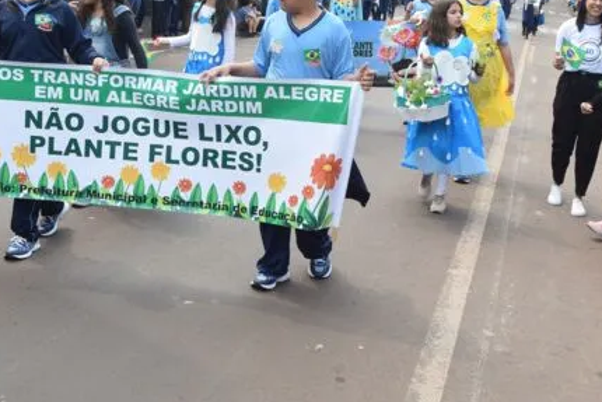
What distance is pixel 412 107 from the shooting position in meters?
7.42

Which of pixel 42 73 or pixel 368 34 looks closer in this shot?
pixel 42 73

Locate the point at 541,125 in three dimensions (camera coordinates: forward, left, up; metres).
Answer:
(12.49, -3.09, 0.98)

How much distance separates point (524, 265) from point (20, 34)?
137 inches

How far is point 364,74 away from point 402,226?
2.14 meters

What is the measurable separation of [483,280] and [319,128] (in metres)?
1.56

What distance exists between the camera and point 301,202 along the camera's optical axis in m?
5.28

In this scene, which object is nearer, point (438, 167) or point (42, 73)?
point (42, 73)

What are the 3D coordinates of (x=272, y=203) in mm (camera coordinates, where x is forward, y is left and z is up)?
(5322, 157, -14)

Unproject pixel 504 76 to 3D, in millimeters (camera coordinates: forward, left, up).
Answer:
(9014, -1900, 1162)

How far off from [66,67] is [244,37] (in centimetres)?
1766

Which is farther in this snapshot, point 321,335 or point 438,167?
point 438,167

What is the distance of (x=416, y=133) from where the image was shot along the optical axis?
7592 millimetres

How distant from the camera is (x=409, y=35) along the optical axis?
32.9 feet

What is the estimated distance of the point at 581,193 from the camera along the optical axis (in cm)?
777

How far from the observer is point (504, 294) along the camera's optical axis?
5.76m

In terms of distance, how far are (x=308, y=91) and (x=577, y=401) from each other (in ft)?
6.70

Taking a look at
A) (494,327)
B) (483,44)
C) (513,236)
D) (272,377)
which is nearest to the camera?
(272,377)

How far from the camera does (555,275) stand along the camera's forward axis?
20.4ft

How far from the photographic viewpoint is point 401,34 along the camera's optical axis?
1015 cm

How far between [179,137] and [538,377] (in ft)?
7.51

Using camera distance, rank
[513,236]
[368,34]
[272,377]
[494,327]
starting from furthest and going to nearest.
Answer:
[368,34], [513,236], [494,327], [272,377]

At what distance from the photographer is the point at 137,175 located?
551 centimetres
